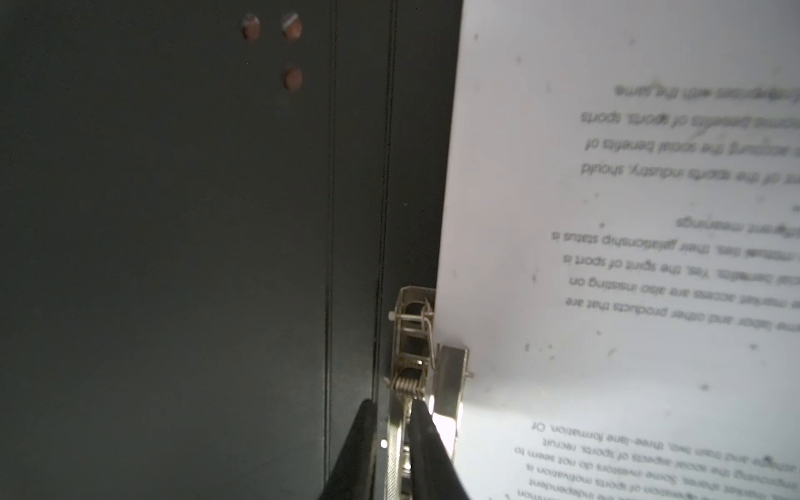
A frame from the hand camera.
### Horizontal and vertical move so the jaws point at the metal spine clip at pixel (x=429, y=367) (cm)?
1.5cm right; 0.7cm up

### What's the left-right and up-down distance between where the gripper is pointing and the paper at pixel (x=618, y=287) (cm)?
7.2cm right; 3.9cm up

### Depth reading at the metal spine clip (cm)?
roughly 10.1cm

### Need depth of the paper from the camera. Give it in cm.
roughly 8.7cm

